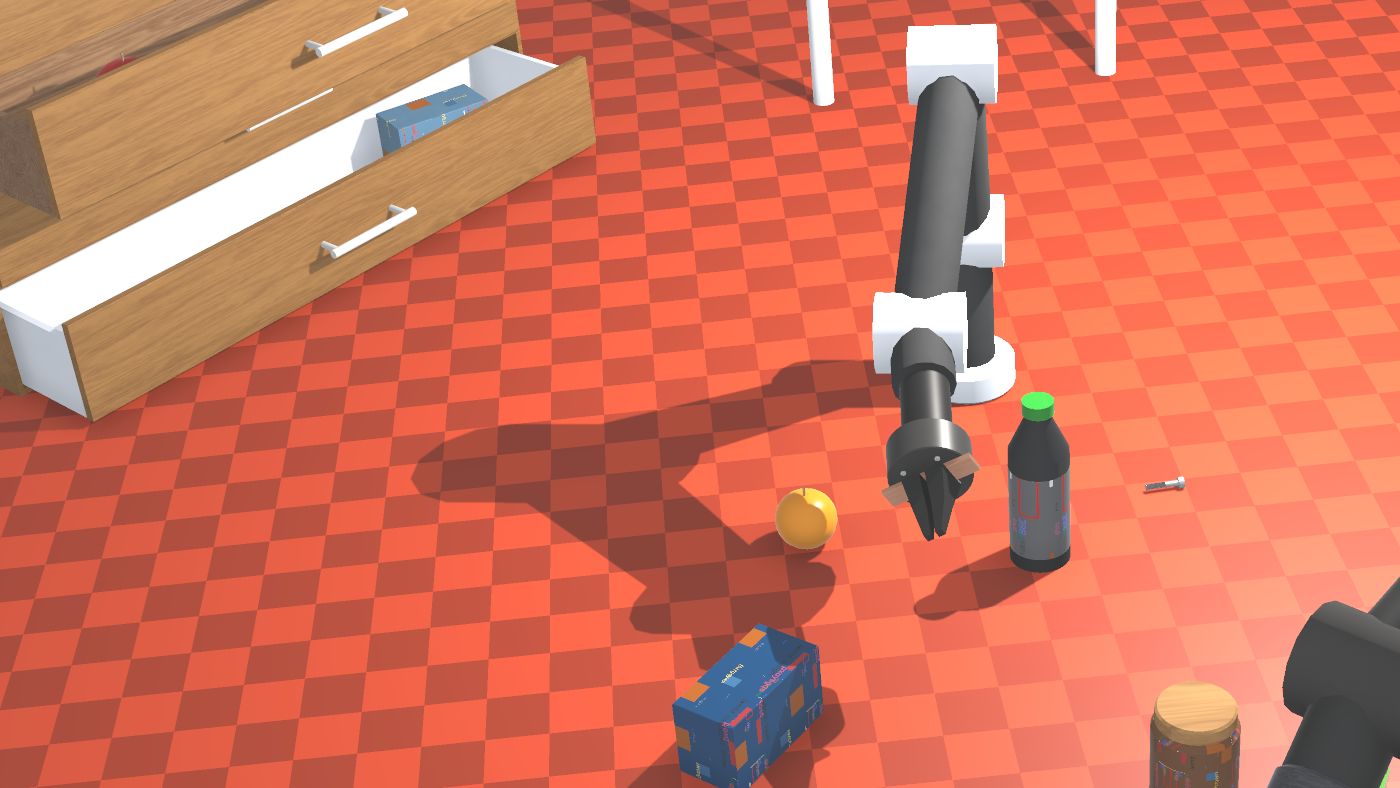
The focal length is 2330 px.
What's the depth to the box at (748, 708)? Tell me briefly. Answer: Approximately 1.96 meters.
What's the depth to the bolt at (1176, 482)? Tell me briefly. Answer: Approximately 2.30 meters.
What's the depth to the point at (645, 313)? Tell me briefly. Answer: Approximately 2.69 meters.
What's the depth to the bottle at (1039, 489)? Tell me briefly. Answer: Approximately 2.16 meters.
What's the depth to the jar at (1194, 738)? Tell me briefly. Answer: Approximately 1.82 meters.
